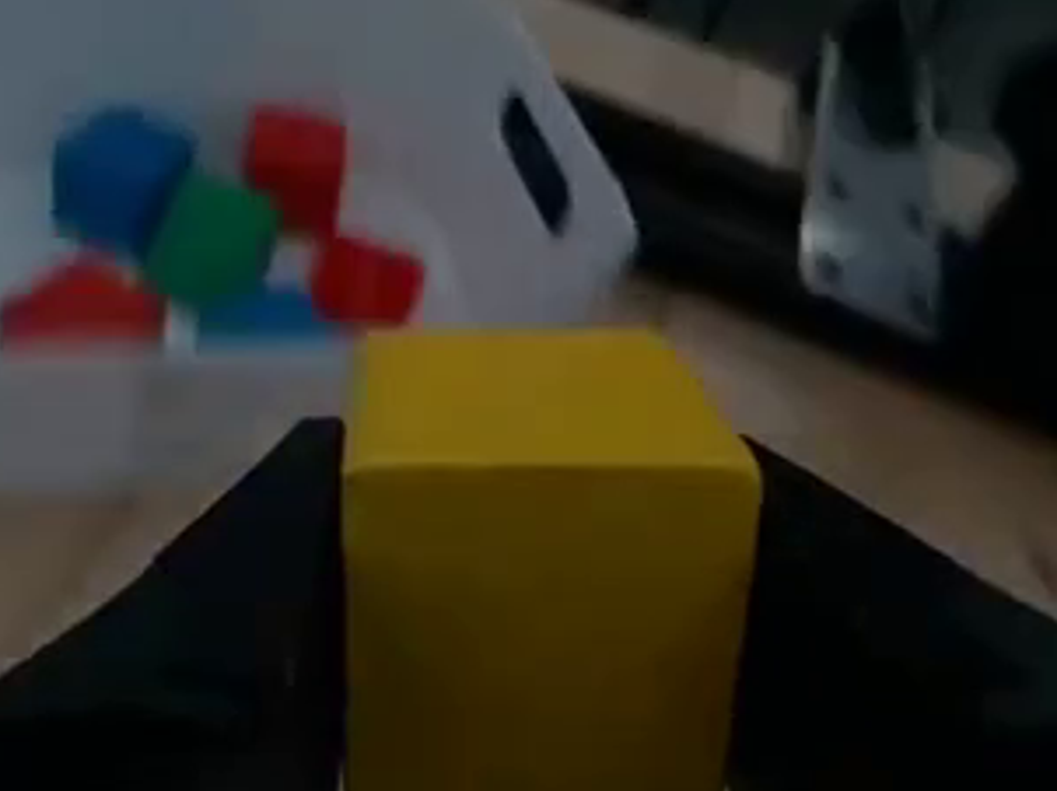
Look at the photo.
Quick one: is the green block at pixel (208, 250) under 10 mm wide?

no

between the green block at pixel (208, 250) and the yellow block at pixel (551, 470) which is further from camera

green block

